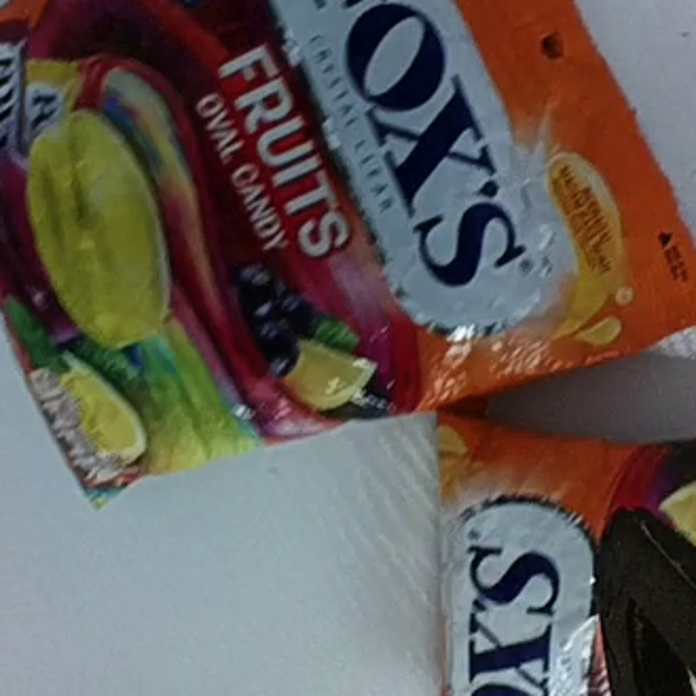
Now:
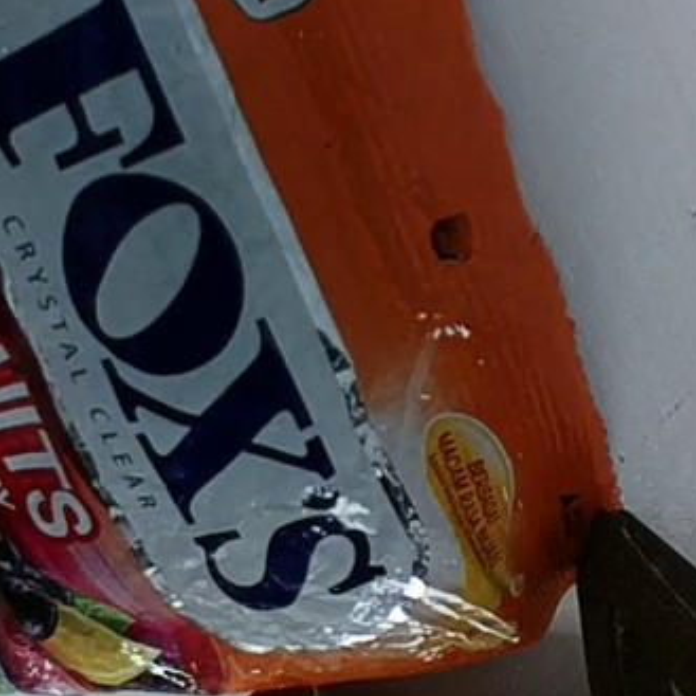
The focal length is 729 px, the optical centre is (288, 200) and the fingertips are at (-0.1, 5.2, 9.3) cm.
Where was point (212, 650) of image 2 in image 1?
[415, 348]
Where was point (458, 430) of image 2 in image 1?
[572, 165]
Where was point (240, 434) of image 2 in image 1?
[443, 146]
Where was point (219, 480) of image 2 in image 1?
[431, 179]
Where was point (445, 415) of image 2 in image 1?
[562, 154]
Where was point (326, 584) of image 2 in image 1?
[493, 259]
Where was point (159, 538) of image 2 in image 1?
[392, 231]
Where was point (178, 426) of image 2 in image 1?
[410, 142]
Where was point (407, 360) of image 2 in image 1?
[536, 115]
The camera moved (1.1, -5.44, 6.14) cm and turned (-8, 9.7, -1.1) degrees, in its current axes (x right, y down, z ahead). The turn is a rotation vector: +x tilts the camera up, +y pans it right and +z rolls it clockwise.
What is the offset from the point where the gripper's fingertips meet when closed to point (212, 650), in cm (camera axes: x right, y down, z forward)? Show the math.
Match in image 1: (415, 348)
Lens distortion: too large to triangulate
Depth by eye ≈ 8.5 cm
Right of the camera ≈ -1.0 cm
Down from the camera ≈ 6.1 cm
Offset = (right, down, depth) - fingertips = (-1.0, 6.1, 8.5) - (-0.1, 5.2, 9.3) = (-0.9, 0.9, -0.8) cm
Between the fingers? yes
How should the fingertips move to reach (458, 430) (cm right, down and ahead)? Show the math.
Match in image 1: (572, 165)
Lens distortion: large, but it has little effect on this depth
Corrected for the turn = (572, 165) rotated by (8, -9.7, 1.1) degrees = (442, 70)
Shift in y = 70 - 430 = -360 px
Pixels from centre = 70 - 200 = -130 px
Depth = (focal length · move down - pixels from centre · move ahead) / shift = (729 · (-5.44) - (-130) · 6.14) / (-360) = (-3965.76 - (-798.2)) / (-360) = -3167.56 / (-360) = 8.8 cm
Right of the camera ≈ 2.2 cm
Down from the camera ≈ 2.9 cm
Offset = (right, down, depth) - fingertips = (2.2, 2.9, 8.8) - (-0.1, 5.2, 9.3) = (2.3, -2.3, -0.5) cm
Between the fingers? no
